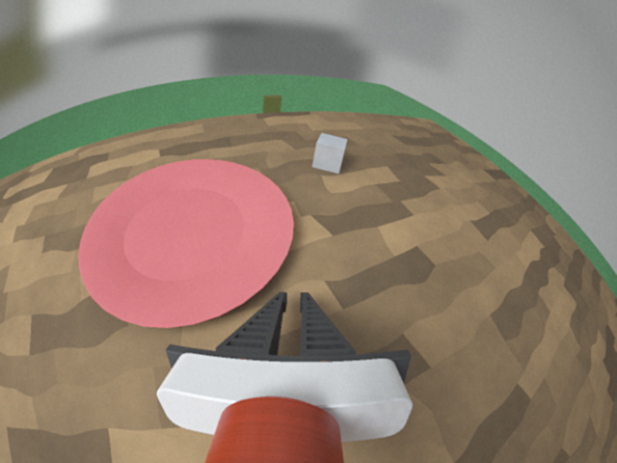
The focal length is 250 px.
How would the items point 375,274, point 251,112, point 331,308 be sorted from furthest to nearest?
point 251,112 > point 375,274 > point 331,308

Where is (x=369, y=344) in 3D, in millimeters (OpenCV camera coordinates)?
(47, 87, 176)

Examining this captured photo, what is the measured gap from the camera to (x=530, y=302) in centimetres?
22.2

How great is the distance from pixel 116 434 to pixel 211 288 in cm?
13.8

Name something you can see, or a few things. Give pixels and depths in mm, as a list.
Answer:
- cube (329, 152): 324 mm
- plate (185, 242): 214 mm

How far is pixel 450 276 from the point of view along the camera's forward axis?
0.24 metres

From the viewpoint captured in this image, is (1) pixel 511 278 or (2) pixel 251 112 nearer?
(1) pixel 511 278

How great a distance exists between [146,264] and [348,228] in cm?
20.5

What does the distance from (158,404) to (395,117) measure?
2.461 ft

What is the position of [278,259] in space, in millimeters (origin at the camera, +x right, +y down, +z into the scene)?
(-25, 23, 202)

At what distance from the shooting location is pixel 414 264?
242mm

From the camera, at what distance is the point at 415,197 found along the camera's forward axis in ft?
1.09

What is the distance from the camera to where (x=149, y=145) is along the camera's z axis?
1.121 feet

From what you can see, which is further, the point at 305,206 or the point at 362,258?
the point at 305,206

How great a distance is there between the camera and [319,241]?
0.25m

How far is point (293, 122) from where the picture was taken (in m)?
0.46

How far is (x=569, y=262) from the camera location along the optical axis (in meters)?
0.30

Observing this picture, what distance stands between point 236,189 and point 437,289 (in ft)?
0.78
